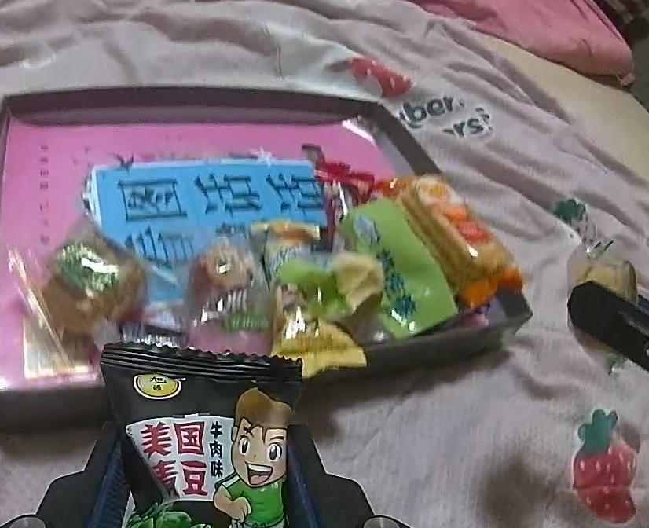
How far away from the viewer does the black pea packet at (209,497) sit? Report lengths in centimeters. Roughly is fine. Around 9 centimetres
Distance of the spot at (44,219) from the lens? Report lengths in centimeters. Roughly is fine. Around 24 centimetres
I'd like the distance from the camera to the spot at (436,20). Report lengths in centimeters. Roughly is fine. Around 65 centimetres
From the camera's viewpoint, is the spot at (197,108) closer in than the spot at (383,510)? No
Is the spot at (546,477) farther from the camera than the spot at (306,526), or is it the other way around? The spot at (546,477)
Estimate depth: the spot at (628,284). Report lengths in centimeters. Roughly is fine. Around 17 centimetres
